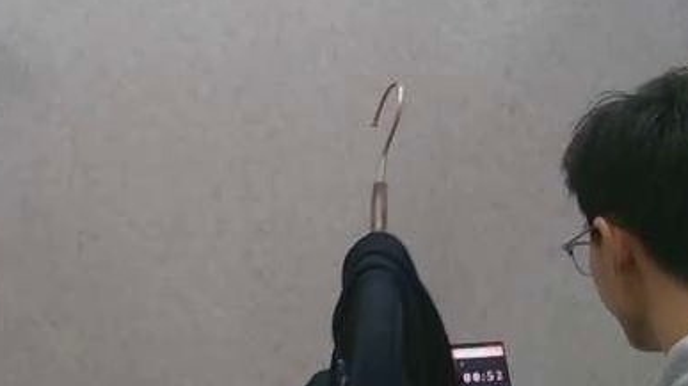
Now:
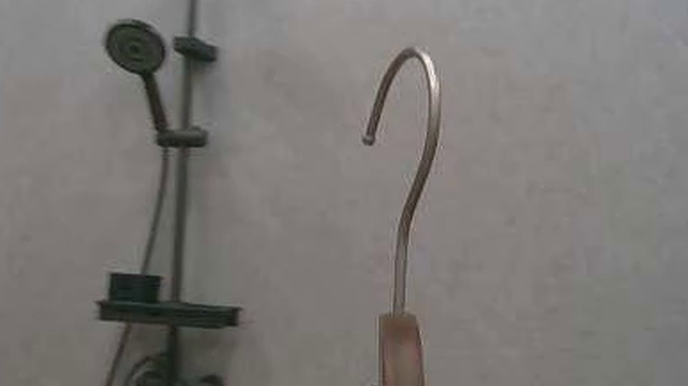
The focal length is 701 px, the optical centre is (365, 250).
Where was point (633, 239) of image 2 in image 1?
[323, 203]
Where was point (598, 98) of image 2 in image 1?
[285, 82]
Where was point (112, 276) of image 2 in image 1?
out of view
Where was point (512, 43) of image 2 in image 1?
[206, 30]
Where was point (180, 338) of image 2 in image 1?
out of view
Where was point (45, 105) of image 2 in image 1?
out of view
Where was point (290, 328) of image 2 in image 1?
out of view
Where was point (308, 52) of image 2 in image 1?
out of view
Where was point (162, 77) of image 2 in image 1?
out of view
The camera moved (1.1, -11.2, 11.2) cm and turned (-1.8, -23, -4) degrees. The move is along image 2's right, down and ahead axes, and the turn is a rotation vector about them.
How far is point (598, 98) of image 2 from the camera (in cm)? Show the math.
Match in image 1: (285, 82)
Lens distortion: small
With the camera's turn undone = (285, 82) rotated by (1.8, 23, 4) degrees = (587, 56)
Disparity in y = 56 - 98 = -42 px
Pixels from centre = 56 - 250 = -194 px
Depth = (focal length · move down - pixels from centre · move ahead) / disparity = (701 · (-11.2) - (-194) · 11.2) / (-42) = (-7851.2 - (-2172.8)) / (-42) = -5678.4 / (-42) = 135.2 cm
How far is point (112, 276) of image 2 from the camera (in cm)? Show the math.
Match in image 1: out of view, so can't triangulate
Depth ≈ 142.3 cm
